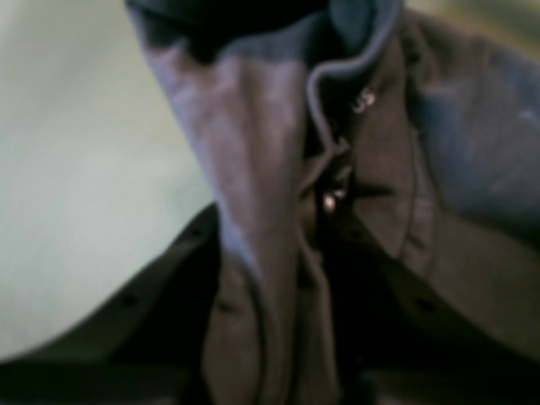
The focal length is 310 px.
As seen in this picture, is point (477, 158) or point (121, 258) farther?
point (121, 258)

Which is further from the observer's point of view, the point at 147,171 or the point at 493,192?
the point at 147,171

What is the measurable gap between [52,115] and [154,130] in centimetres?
6.3

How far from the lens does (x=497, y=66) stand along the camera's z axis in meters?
0.115

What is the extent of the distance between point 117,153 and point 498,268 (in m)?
0.185

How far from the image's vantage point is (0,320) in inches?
7.07

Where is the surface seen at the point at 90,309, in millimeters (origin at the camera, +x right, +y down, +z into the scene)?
(-99, 59, 169)

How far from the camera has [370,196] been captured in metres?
0.120

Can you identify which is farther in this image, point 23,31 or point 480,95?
point 23,31

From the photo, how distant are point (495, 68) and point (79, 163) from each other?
0.655 ft

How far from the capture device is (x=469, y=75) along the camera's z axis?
0.116m

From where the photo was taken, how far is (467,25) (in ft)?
0.426

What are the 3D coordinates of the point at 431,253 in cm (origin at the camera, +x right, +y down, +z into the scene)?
(6.3, 2.0, 11.7)

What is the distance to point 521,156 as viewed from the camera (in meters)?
0.112

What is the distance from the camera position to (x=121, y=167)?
6.48 inches

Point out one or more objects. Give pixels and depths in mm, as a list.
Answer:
- t-shirt (501, 168): 112 mm

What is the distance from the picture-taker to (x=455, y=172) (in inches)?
4.62

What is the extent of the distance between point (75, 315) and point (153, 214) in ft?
0.246
